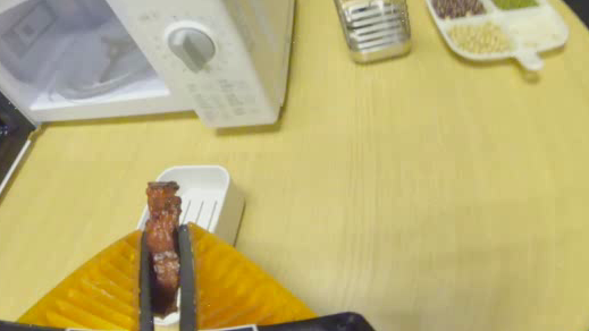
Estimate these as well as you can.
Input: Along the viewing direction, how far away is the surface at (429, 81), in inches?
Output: 14.2in
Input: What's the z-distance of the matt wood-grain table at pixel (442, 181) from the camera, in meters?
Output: 0.296m
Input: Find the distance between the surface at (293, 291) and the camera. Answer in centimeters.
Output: 27.1cm
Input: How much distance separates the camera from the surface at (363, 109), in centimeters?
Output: 36.3cm
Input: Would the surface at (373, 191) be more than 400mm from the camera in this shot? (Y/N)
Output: N
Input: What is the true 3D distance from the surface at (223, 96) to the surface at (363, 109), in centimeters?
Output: 14.2cm
